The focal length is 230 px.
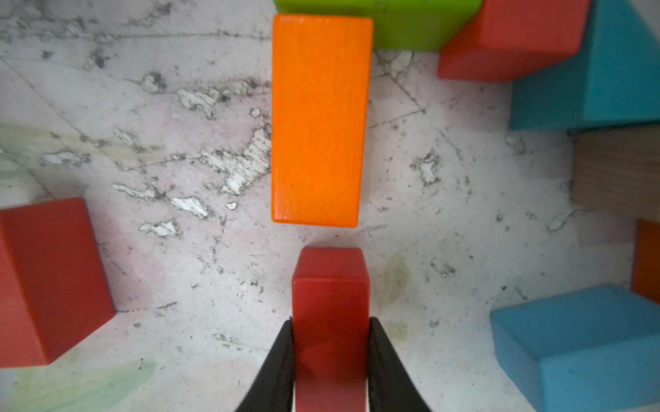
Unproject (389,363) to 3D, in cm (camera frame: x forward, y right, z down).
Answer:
(7.0, 1.9, 4.5)

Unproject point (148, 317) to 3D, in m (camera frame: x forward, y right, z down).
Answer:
(0.120, -0.093, 0.056)

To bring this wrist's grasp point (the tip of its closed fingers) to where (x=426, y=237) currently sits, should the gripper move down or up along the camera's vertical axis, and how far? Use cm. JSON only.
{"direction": "up", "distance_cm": 3.5}

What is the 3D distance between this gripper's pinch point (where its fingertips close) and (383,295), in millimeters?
34

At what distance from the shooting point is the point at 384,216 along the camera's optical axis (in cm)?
10.7

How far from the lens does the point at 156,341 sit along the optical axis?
0.403 feet

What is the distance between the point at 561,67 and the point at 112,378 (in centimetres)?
23.9

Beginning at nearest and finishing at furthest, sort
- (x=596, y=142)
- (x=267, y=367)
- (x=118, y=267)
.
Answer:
(x=267, y=367), (x=596, y=142), (x=118, y=267)

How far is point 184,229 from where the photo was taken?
111 millimetres

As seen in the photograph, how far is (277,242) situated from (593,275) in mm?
150

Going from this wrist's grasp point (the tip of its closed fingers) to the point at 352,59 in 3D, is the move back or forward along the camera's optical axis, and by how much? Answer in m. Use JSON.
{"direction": "back", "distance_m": 0.027}

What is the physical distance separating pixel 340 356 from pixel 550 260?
0.11 m

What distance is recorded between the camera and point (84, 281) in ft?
0.35

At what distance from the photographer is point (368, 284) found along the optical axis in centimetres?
8.3

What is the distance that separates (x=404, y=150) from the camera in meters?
0.10

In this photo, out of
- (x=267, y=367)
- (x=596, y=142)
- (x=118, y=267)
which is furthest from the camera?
(x=118, y=267)

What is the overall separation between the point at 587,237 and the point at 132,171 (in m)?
0.21

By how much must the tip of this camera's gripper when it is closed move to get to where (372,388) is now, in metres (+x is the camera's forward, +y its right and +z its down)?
(-0.015, 0.015, 0.009)

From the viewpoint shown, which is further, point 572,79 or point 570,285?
point 570,285

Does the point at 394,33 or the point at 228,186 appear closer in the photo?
the point at 394,33

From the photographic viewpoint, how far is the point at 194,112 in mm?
102

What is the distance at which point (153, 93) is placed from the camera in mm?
101

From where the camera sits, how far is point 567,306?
0.10 meters

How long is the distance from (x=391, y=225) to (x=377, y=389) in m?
0.06

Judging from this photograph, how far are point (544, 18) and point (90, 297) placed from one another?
0.20 m

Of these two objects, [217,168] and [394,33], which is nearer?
[394,33]

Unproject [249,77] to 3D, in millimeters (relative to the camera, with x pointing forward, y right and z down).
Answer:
(99, -33, -49)
